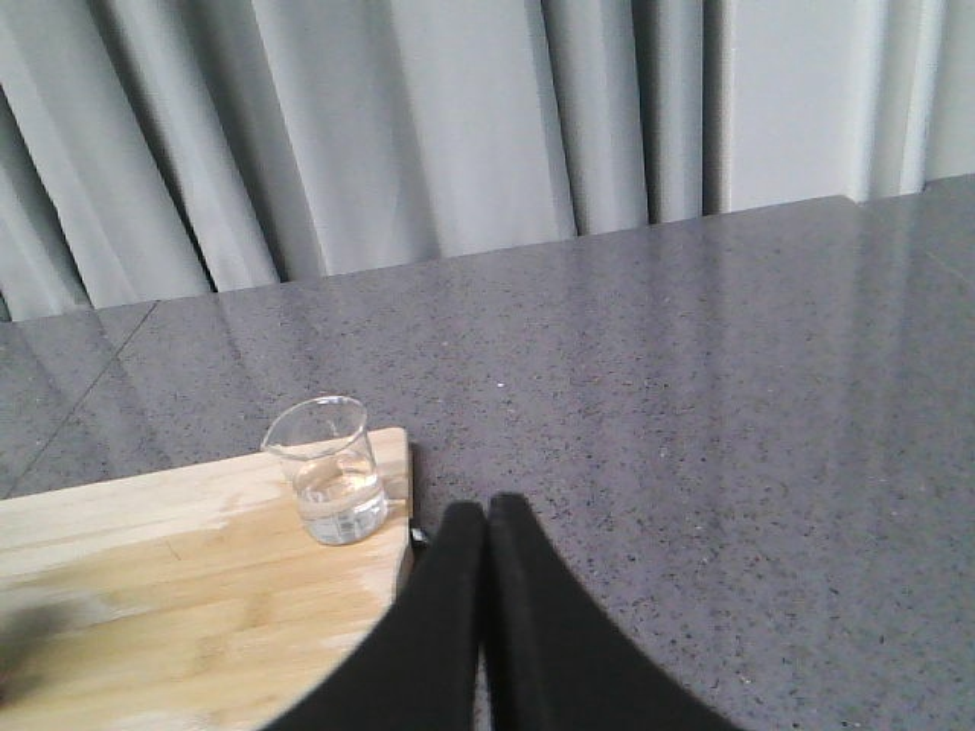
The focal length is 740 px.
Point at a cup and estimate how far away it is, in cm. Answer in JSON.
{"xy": [320, 440], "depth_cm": 37.4}
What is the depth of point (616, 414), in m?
0.47
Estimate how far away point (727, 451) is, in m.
0.42
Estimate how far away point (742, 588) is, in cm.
34.2
